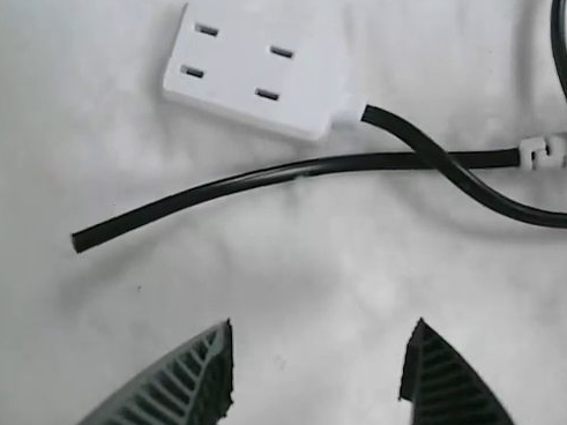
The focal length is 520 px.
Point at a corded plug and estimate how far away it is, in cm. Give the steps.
Position in the image: (275, 77)
Endpoints: (170, 57), (345, 87)
Size in pixels = √((345 − 170)² + (87 − 57)²) = 178 px
Physical size ≈ 4.7 cm
Depth = focal length × physical size / size in pixels = 520 × 4.7 / 178 = 13.7 cm
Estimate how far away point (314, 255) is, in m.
0.153
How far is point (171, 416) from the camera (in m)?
0.094
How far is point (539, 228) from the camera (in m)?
0.145
